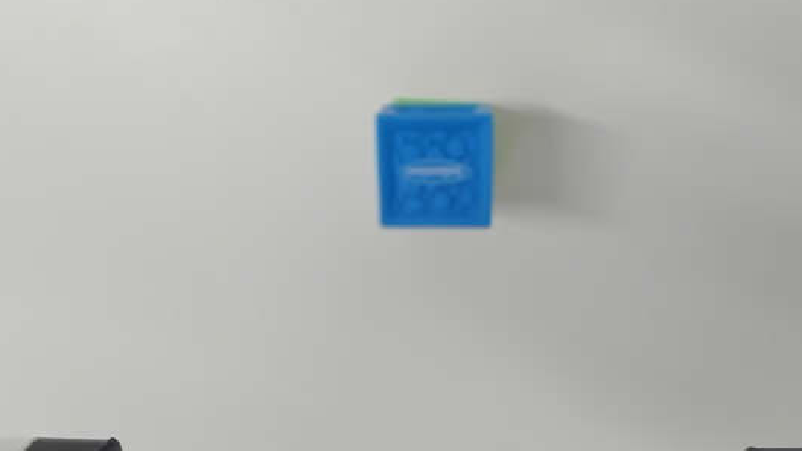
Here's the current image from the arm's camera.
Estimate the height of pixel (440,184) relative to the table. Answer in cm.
10.2
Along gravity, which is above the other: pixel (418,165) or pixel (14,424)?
pixel (418,165)
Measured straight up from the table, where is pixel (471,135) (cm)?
10.1
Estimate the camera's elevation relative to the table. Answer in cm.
45.8
